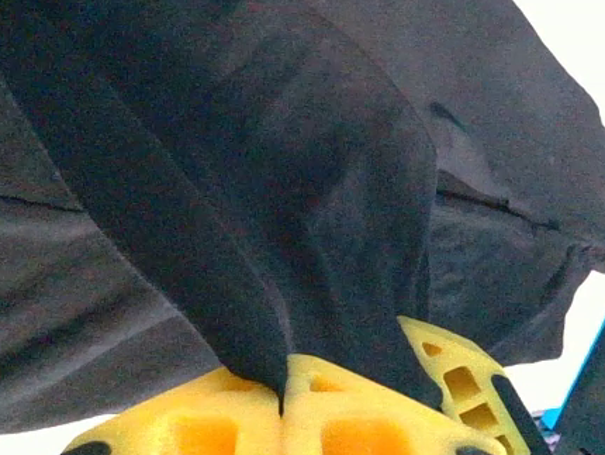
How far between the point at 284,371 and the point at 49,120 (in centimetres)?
8.3

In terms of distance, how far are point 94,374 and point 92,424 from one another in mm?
29

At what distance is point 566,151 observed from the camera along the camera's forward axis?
0.436 metres

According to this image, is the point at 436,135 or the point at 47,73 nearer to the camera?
the point at 47,73

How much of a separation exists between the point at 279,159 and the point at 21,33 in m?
0.116

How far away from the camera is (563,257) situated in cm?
50.7

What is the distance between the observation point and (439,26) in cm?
28.1

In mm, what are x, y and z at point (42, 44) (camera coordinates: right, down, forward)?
(-70, -49, 140)

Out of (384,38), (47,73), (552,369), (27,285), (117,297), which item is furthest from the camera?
(552,369)

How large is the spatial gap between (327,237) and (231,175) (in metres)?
0.052

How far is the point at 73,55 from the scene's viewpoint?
0.141 meters

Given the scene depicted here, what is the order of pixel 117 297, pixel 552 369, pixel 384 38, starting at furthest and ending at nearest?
pixel 552 369 → pixel 384 38 → pixel 117 297

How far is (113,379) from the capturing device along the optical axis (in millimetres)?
231

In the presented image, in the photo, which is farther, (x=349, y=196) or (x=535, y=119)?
(x=535, y=119)

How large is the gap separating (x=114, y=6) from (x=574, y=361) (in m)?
0.747

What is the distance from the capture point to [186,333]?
9.76 inches

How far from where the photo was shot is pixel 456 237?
38.4 cm

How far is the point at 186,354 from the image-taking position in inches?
9.90

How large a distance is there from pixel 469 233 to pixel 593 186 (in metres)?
0.167

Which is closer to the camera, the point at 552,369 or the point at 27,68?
the point at 27,68

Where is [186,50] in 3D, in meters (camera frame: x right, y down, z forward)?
(-0.042, -0.064, 0.190)

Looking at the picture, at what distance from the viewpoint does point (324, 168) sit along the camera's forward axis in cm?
24.9

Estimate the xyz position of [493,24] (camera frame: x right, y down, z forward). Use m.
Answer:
(0.110, -0.117, 0.312)
